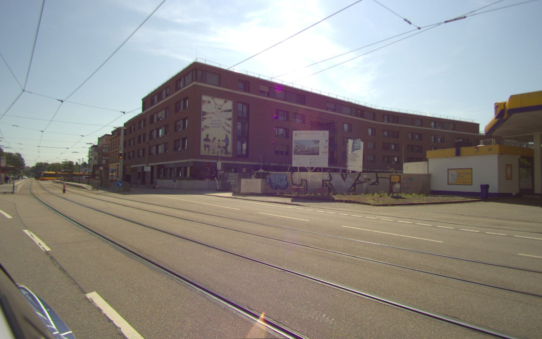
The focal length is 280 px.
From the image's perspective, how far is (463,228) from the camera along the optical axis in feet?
32.0

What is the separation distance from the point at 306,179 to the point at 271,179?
3.19 metres

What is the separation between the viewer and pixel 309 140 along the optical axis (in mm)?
23814

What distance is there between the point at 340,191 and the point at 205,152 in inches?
878

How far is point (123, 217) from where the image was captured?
1071 centimetres

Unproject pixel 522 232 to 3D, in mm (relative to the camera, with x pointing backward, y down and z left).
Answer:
(-9245, 2041, -8393)

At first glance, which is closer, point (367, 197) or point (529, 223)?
point (529, 223)

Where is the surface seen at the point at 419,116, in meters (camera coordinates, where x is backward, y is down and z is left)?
(-68.26, -12.31, -37.04)

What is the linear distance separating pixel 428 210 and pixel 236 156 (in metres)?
30.9

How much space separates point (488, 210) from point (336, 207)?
7.84 m

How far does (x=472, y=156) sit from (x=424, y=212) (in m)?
9.28

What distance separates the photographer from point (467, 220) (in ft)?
38.7

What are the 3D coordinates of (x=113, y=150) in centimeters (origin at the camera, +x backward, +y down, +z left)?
(-7942, -503, 4312)

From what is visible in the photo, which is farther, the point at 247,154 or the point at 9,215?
the point at 247,154

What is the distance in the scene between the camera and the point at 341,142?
5643cm

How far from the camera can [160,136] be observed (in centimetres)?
4966

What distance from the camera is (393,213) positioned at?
14.2 metres

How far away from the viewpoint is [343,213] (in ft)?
45.0

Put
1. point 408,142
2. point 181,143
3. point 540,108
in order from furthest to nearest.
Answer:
1. point 408,142
2. point 181,143
3. point 540,108

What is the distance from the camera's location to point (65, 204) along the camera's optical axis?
15.3 meters

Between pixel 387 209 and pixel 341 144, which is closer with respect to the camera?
pixel 387 209

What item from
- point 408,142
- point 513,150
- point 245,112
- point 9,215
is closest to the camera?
point 9,215

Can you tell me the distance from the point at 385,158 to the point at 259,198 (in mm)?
51833
